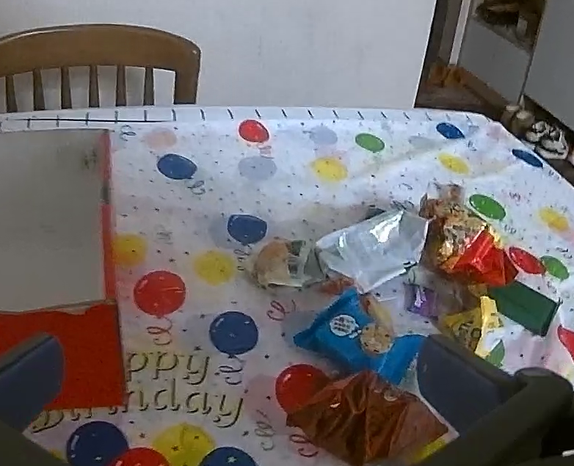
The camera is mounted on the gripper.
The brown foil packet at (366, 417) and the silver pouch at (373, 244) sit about 18.6 centimeters from each other.
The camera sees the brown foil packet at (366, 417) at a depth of 31.9 centimeters.
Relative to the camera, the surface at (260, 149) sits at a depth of 65.5 centimeters.
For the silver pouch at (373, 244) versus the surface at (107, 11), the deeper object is the surface at (107, 11).
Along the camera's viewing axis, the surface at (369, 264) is 46.5 centimeters out.
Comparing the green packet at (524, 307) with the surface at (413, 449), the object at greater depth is the green packet at (524, 307).
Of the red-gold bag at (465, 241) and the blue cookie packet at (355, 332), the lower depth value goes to the blue cookie packet.
